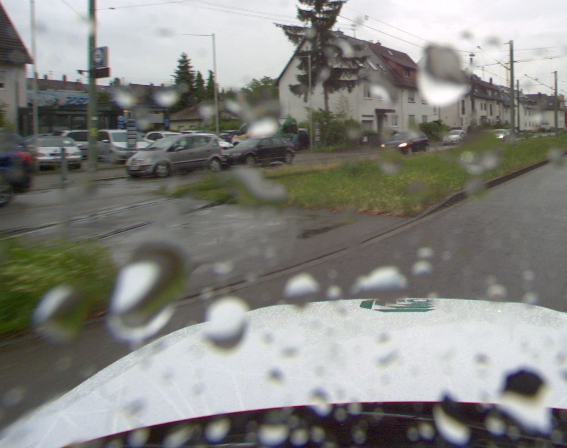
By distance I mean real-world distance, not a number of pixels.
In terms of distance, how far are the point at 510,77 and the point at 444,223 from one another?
23.7 metres

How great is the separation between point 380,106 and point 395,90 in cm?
432

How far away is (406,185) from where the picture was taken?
30.2 feet

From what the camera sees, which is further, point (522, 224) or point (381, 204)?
point (381, 204)

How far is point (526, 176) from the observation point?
12297 mm

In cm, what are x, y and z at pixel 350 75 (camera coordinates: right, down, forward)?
(537, -1181, 3553)

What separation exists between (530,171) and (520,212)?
25.7 ft

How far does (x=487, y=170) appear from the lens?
1270cm

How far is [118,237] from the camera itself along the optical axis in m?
5.32

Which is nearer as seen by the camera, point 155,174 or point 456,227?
point 456,227

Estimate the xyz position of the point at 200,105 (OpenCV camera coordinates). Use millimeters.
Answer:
(-10283, -15069, 60137)

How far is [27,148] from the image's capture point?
1177 centimetres

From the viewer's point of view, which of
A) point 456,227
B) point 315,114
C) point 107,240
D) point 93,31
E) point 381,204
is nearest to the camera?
point 107,240

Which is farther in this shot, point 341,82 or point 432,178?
point 341,82

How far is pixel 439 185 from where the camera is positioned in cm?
931

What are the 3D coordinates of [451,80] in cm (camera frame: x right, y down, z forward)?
(2528, -2093, 6244)

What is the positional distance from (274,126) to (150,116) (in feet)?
52.3

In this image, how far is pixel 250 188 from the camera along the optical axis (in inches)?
460

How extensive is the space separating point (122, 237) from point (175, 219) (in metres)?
3.14

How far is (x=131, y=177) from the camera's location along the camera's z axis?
1910cm

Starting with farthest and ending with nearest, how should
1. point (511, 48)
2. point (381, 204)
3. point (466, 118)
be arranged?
point (466, 118) → point (511, 48) → point (381, 204)

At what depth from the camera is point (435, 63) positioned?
214 ft

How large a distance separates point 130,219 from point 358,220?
3.99m
